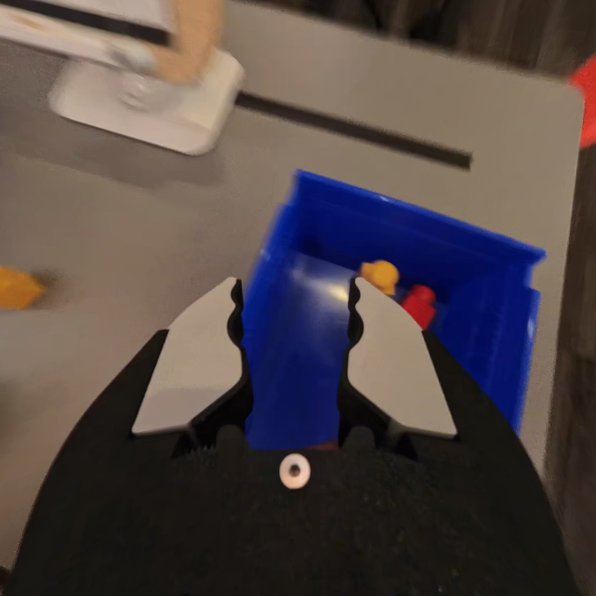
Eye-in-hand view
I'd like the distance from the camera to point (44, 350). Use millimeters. 284mm
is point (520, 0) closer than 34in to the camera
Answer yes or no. No
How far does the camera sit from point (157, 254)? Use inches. 12.1in
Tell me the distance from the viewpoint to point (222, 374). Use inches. 2.9in
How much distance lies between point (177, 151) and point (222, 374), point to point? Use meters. 0.366m
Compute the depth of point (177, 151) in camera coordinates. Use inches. 13.1in
